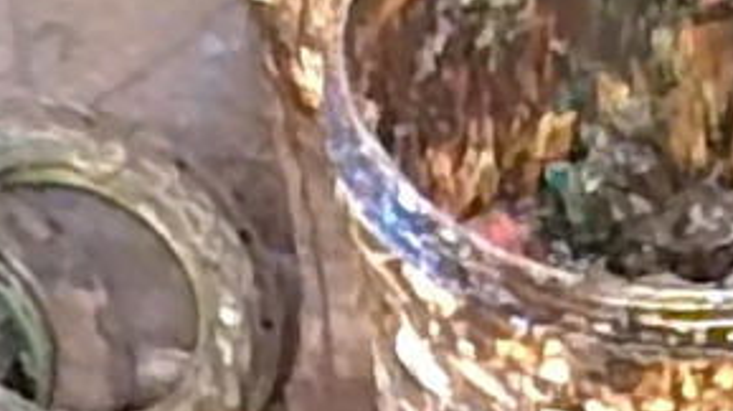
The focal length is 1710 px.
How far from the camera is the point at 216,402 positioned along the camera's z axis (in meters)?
0.964

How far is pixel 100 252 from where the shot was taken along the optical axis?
108.5 cm

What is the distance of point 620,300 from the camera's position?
0.646 meters

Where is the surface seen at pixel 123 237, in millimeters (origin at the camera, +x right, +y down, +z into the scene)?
(-153, 20, 1095)

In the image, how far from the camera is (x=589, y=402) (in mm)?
700

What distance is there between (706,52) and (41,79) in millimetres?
498

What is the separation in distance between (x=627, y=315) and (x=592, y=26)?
0.287 metres

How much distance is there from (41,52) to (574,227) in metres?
0.449

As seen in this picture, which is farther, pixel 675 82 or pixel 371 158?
pixel 675 82

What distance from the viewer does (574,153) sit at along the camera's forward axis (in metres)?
0.945

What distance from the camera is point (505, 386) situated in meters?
0.718

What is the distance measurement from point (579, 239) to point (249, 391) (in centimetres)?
20.5

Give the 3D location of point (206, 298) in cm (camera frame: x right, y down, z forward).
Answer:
(-9.3, 5.4, 100.5)

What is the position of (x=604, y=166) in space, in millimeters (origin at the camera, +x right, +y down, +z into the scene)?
(132, -22, 941)

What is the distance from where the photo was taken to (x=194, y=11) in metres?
1.227

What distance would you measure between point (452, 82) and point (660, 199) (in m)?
0.150

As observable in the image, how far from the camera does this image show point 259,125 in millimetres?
1155

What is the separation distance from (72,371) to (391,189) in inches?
14.23

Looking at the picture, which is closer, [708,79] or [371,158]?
[371,158]

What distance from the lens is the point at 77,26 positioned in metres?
1.229
